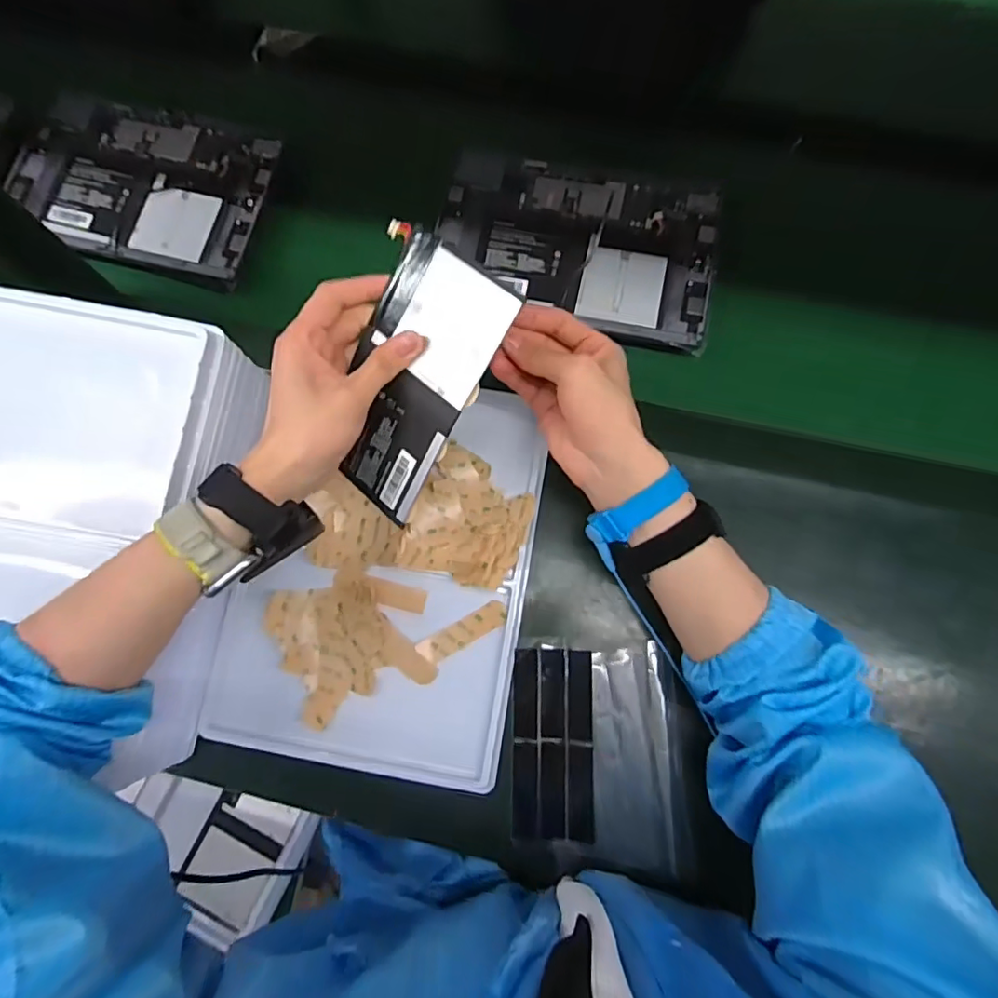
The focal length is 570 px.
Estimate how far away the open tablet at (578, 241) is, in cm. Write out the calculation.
Edges: (437, 228), (713, 273)
Physical size ≈ 25.8 cm
Size in the image = sqrt((713 - 437)^2 + (273 - 228)^2) = 280 px
Distance from the camera = focal length * physical size / size in the image = 570 * 25.8 / 280 = 52.5 cm
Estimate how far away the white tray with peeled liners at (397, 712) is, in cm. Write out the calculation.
Edges: (486, 391), (407, 781)
Physical size ≈ 33.2 cm
Size in the image = sqrt((486 - 407)^2 + (781 - 391)^2) = 398 px
Distance from the camera = focal length * physical size / size in the image = 570 * 33.2 / 398 = 47.5 cm
